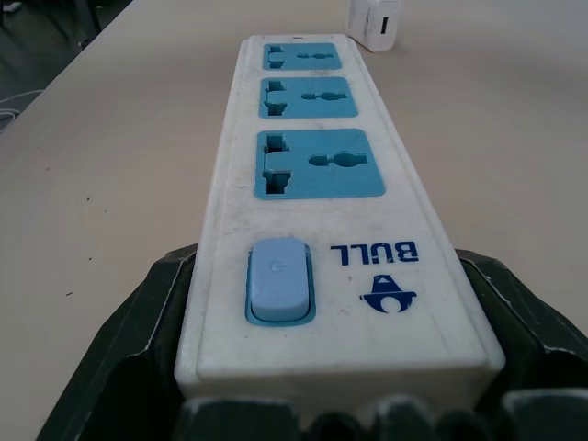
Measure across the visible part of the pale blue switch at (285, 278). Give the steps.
True size ≈ 1.1 cm
Edges: (249, 282), (308, 277)
Size in the image = √((308 - 249)² + (282 - 277)²) = 59 px
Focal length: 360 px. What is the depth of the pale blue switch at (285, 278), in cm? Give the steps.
Distance from the camera = focal length · true size / size in the image = 360 · 1.1 / 59 = 6.7 cm
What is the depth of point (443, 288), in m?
0.07
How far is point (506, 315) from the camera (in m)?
0.06
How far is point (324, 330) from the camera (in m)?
0.06
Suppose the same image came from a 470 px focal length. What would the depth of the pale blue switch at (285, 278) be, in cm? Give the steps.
Distance from the camera = focal length · true size / size in the image = 470 · 1.1 / 59 = 8.8 cm
